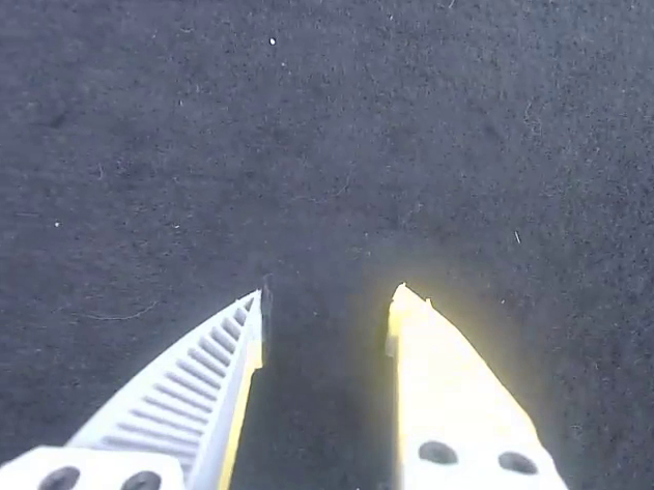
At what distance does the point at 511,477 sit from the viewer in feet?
0.235

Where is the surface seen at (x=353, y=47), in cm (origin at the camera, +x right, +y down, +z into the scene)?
(0.9, -6.6, 15.6)

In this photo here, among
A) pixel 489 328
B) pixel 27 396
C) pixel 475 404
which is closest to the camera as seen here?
pixel 475 404

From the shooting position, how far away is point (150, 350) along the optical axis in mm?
153

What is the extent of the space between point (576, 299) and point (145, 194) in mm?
161

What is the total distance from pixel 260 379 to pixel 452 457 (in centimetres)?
9.6

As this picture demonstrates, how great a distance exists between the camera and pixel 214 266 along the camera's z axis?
0.154 meters

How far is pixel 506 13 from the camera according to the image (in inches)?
6.52

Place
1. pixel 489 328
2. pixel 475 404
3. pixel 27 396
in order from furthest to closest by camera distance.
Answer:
pixel 489 328 → pixel 27 396 → pixel 475 404

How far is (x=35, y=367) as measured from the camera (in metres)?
0.147

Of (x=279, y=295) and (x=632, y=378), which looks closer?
(x=279, y=295)

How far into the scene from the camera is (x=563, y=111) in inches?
6.83

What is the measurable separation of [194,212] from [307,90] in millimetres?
55

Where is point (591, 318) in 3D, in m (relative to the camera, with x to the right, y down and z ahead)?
(0.102, 0.028, 0.185)

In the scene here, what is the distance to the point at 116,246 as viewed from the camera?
0.148 metres

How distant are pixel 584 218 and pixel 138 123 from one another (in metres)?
0.161

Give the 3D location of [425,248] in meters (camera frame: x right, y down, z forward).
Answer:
(0.035, 0.001, 0.168)

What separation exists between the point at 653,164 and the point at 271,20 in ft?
0.500

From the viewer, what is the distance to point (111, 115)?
0.143 meters

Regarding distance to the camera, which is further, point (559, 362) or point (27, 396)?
point (559, 362)

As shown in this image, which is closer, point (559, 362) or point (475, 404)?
point (475, 404)

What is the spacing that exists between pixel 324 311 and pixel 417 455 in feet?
0.299

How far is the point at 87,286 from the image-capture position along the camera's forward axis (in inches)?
5.79
